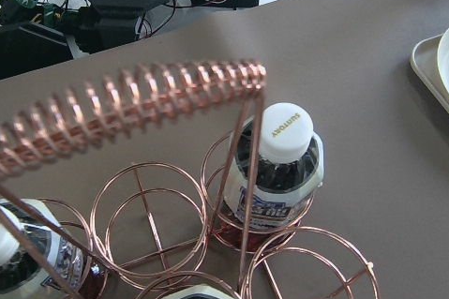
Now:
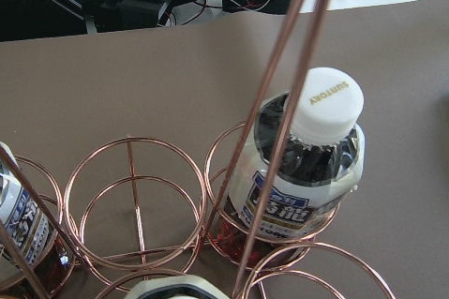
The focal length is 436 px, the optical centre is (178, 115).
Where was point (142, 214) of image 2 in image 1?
[155, 218]
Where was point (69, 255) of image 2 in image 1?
[101, 268]
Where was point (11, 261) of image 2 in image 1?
[61, 290]
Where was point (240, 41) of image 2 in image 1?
[212, 42]
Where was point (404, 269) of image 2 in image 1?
[381, 225]
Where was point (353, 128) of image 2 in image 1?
[311, 141]
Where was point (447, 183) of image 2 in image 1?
[410, 142]
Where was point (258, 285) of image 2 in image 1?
[261, 263]
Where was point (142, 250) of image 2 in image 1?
[159, 250]
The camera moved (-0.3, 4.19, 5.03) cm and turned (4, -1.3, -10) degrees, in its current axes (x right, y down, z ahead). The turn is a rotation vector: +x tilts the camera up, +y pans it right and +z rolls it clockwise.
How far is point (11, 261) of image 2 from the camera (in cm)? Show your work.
Same point in image 1: (61, 290)
Lens distortion: small
Corrected for the turn = (61, 290) rotated by (-4, 1.3, 10) degrees = (36, 302)
Shift in y = 302 - 261 = 41 px
Pixels from centre = 302 - 115 = 187 px
Depth = (focal length * move down - pixels from centre * move ahead) / shift = (436 * 4.19 - 187 * 5.03) / 41 = (1826.84 - 940.61) / 41 = 886.23 / 41 = 21.6 cm
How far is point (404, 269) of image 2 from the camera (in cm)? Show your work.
Same point in image 1: (381, 225)
Lens distortion: small
Corrected for the turn = (381, 225) rotated by (-4, 1.3, 10) degrees = (372, 295)
Shift in x = 372 - 404 = -32 px
Pixels from centre = 372 - 178 = 194 px
Depth = (focal length * move right - pixels from centre * move ahead) / shift = (436 * (-0.3) - 194 * 5.03) / (-32) = (-130.8 - 975.82) / (-32) = -1106.62 / (-32) = 34.6 cm
